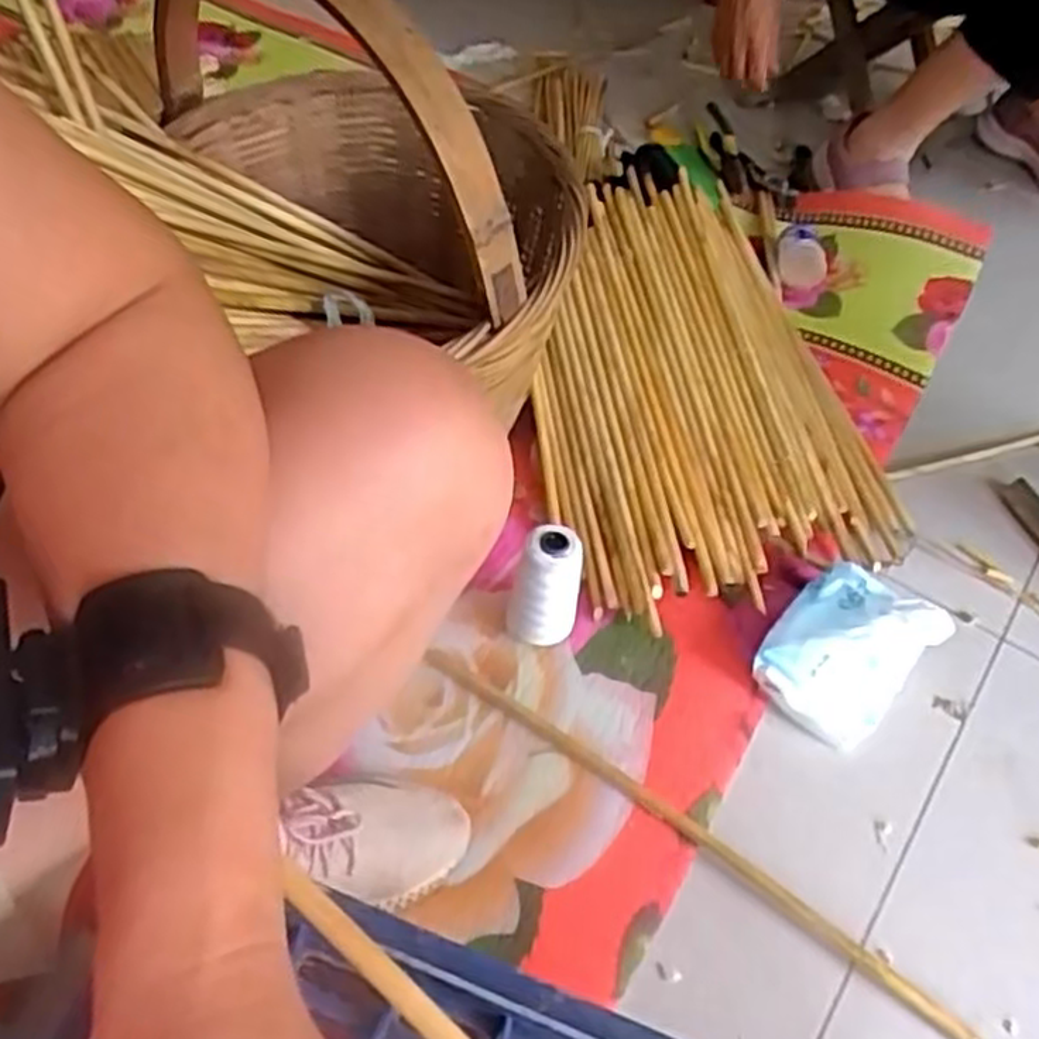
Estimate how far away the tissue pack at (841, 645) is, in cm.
78.4
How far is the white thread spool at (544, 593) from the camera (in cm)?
77.0
